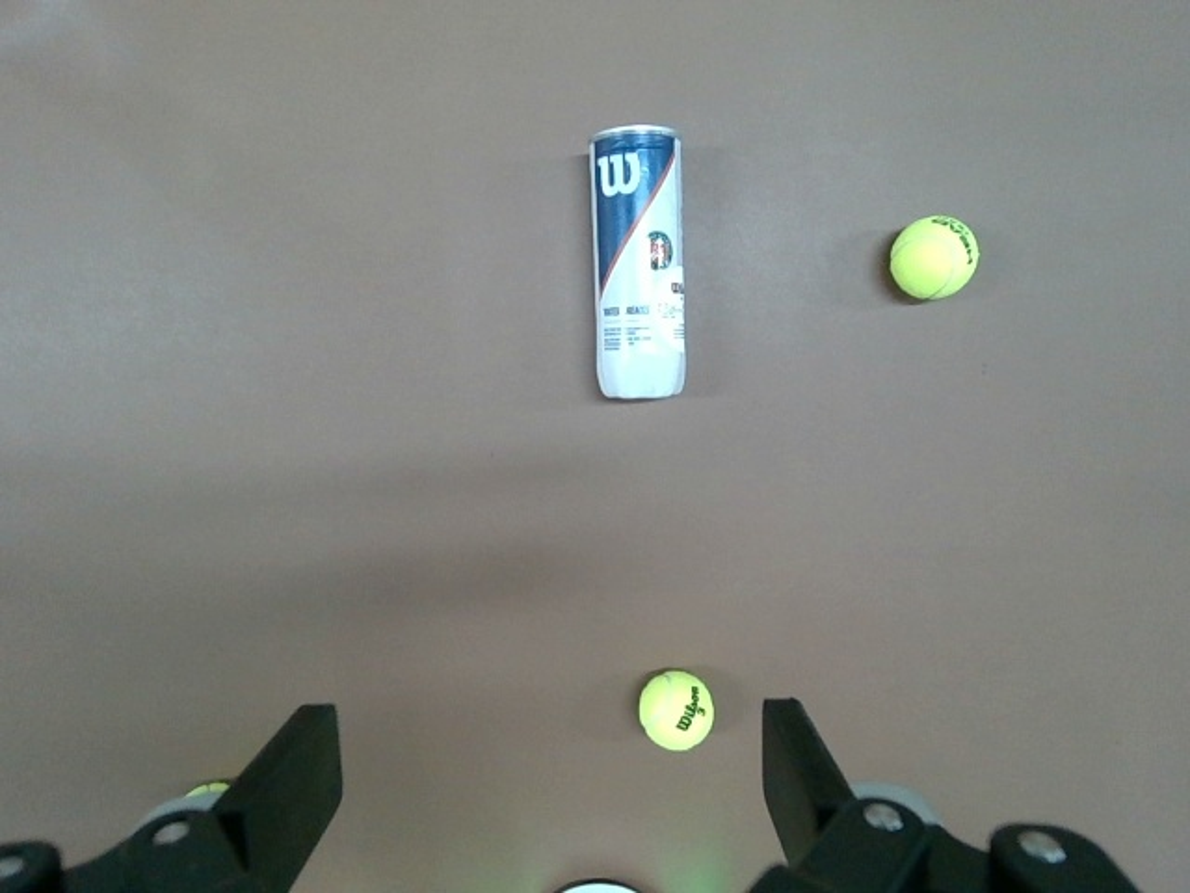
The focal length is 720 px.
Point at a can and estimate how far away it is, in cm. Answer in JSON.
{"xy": [638, 157], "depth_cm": 54.6}
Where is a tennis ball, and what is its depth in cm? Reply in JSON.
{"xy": [936, 250], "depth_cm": 56.4}
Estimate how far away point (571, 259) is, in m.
0.631
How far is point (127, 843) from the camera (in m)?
0.102
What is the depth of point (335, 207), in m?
0.626
